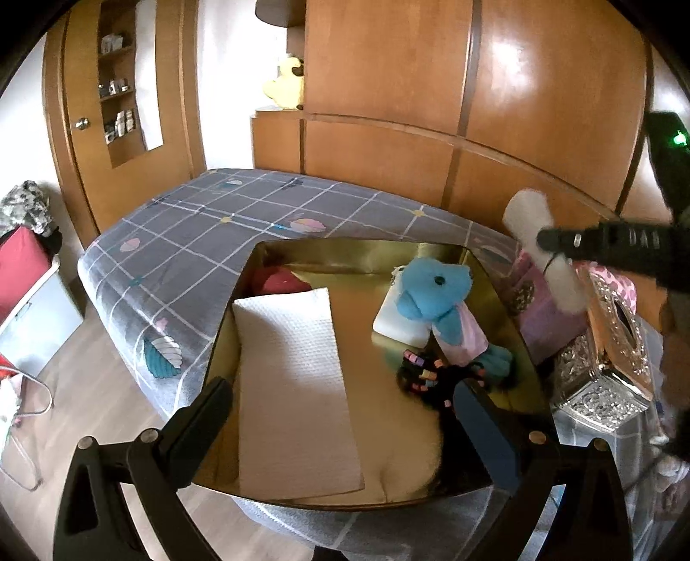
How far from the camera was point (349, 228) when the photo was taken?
440 mm

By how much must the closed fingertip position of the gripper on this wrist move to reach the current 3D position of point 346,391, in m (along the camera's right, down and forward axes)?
(0.004, 0.047, 0.103)

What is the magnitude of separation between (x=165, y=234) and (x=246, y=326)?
0.344 meters

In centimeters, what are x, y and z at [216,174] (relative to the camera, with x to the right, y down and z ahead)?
(-38.4, -38.8, 67.9)

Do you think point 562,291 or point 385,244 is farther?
point 385,244

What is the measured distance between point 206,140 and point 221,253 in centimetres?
163.6

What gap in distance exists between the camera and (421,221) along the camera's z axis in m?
0.468

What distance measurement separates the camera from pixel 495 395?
0.226m

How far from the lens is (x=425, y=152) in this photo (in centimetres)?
48.3

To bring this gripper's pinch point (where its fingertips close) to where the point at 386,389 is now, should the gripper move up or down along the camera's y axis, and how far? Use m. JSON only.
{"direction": "down", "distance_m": 0.047}

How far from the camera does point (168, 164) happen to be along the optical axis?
129.2 cm

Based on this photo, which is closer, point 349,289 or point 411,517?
point 411,517

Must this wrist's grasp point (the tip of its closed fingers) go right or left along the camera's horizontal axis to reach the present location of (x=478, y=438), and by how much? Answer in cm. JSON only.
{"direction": "right", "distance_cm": 5.0}

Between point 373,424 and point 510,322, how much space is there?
0.170 m

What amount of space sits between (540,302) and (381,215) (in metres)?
0.335

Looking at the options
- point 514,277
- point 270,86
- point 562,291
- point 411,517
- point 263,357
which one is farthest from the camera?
point 270,86

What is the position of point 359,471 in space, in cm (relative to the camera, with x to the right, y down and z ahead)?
(1.4, 13.6, 18.1)

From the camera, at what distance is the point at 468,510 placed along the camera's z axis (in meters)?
0.151

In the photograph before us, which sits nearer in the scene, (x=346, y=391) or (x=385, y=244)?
(x=346, y=391)

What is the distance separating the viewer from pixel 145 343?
0.846 ft

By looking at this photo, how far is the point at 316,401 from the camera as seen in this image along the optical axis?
224 mm

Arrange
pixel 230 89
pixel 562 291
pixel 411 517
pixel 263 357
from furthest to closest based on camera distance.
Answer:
pixel 230 89 → pixel 263 357 → pixel 562 291 → pixel 411 517

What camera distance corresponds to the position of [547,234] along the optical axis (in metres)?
0.171

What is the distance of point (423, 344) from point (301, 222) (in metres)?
0.311

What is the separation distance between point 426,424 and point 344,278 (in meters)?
0.204

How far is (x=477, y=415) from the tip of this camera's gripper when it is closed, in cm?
7.0

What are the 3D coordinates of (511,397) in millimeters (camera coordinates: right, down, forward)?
(168, 96, 212)
